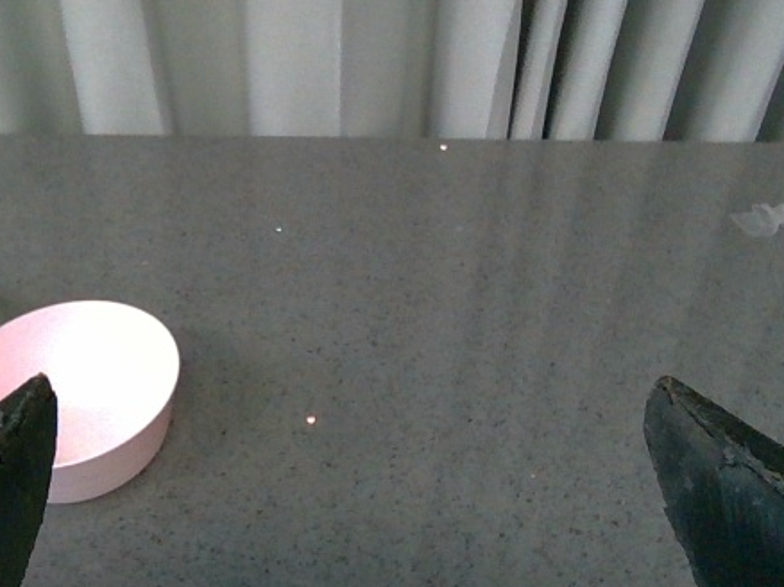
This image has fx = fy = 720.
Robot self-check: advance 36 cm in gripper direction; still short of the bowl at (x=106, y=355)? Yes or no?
No

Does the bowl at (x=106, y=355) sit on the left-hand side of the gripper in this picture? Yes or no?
Yes

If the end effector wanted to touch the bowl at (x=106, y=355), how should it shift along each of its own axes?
Left by 12.0 cm; down by 20.4 cm; forward by 25.6 cm

